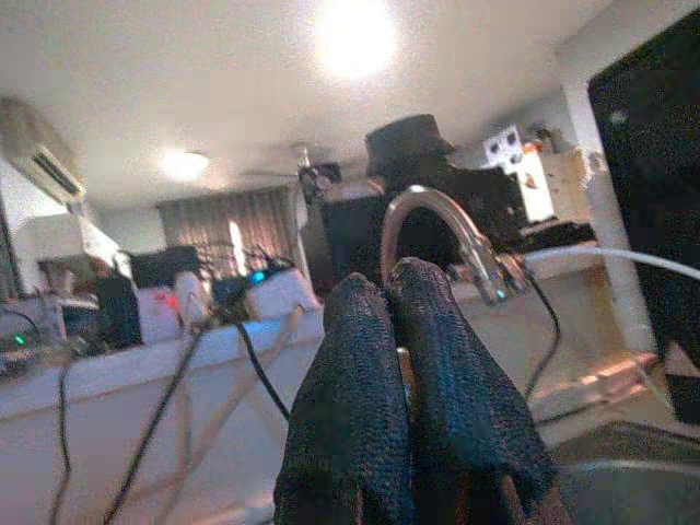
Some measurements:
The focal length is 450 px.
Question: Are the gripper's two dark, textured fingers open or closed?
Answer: Closed, or nearly so

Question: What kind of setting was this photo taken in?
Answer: A cluttered indoor room

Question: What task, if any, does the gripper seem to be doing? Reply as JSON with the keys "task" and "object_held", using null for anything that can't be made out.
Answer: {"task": null, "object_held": null}

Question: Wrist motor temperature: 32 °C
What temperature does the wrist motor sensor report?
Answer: 32 °C

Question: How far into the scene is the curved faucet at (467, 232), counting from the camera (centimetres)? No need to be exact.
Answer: 34 centimeters

